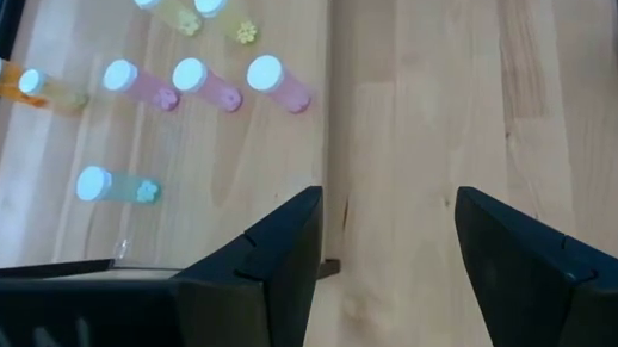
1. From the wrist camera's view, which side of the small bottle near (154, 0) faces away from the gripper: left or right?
left
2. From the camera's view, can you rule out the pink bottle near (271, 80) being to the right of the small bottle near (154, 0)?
no
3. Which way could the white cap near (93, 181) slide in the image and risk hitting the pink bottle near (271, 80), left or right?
right
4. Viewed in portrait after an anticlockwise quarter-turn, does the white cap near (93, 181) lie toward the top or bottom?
bottom
